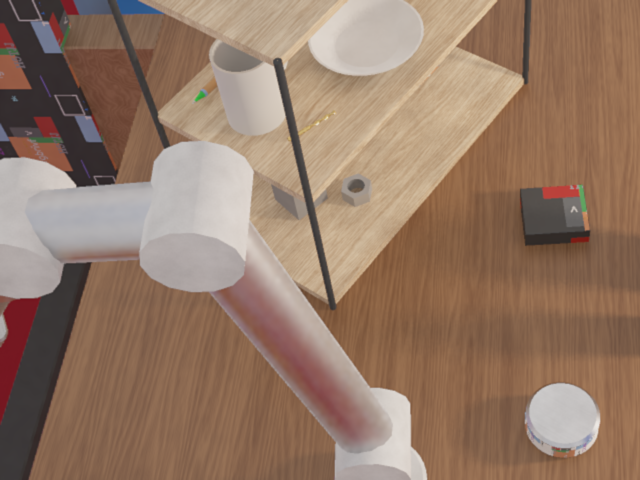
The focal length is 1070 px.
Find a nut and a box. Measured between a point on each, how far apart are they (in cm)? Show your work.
Nut: pixel (358, 196), depth ≈ 147.8 cm
Box: pixel (554, 215), depth ≈ 142.3 cm
Difference across the image ≈ 26.0 cm
Depth difference = 147.8 − 142.3 = 5.5 cm
Distance = √(difference across the image² + depth difference²) = √(26.0² + 5.5²) = 26.6 cm
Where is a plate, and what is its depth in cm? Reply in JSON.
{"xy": [368, 37], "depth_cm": 136.0}
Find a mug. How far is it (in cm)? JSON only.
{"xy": [247, 90], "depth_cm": 123.1}
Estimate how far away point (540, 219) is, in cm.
142.2
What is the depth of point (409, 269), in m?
1.436
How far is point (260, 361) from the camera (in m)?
1.384
